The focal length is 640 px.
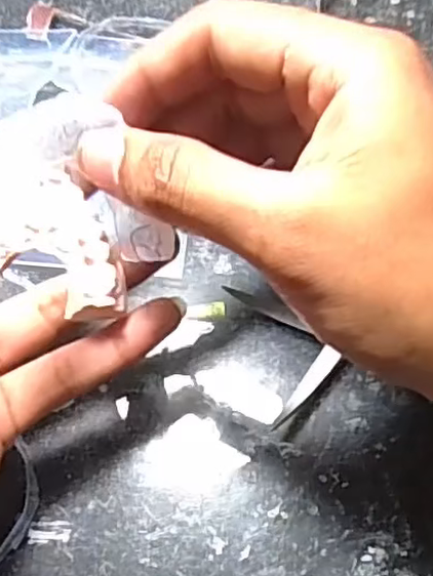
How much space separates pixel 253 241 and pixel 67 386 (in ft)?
0.284

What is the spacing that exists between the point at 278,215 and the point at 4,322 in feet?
0.354

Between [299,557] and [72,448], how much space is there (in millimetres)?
92

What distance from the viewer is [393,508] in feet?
0.716

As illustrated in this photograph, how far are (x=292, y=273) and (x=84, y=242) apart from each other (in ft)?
0.268

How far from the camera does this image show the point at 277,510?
0.223 m

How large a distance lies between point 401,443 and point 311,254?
112mm

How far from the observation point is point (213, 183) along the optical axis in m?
0.162

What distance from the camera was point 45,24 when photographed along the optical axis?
0.345m

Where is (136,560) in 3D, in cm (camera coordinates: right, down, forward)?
(-2.8, 9.5, 21.7)

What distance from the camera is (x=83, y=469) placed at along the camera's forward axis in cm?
23.5

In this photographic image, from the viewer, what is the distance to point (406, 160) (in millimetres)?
152

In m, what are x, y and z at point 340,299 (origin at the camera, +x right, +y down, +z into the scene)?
(0.030, 0.003, 0.153)

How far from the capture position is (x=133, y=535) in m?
0.221

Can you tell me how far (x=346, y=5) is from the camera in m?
0.352

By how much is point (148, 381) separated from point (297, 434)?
61 mm

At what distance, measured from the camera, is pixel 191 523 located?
22.2 centimetres

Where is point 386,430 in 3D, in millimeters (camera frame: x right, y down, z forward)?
(65, 55, 234)
